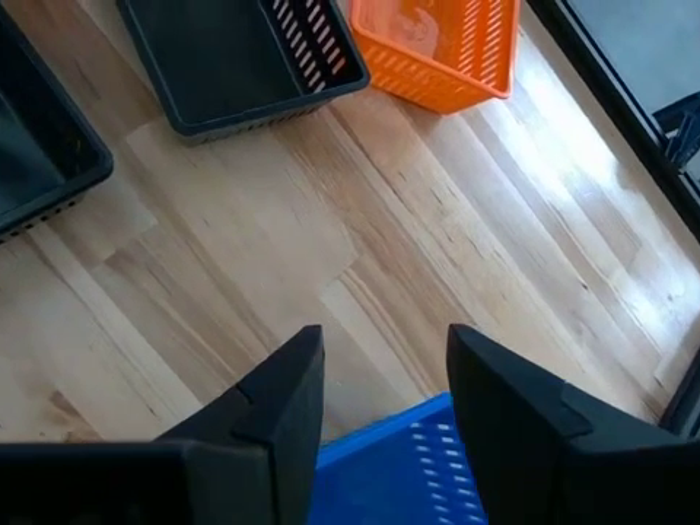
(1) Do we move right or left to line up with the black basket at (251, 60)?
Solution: To reach the black basket at (251, 60), the hand has to go left.
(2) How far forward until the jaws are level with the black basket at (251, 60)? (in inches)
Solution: The forward offset of the black basket at (251, 60) from the gripper's fingertips along the tool axis is 9.1 inches.
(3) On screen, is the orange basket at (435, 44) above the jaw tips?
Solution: Yes.
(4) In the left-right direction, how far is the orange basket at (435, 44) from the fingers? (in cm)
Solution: The lateral move that lines the hand up with the orange basket at (435, 44) is 5.8 centimeters to the right.
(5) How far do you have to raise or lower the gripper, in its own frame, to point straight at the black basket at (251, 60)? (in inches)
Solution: The up/down move of the end effector in its own frame that lines it up with the black basket at (251, 60) is 2.8 inches up.
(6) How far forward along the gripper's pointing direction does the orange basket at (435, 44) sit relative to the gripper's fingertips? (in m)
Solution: The remaining forward travel before the fingers are even with the orange basket at (435, 44) is 0.305 meters.
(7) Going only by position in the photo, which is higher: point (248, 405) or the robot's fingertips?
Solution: The robot's fingertips are higher in the photo.
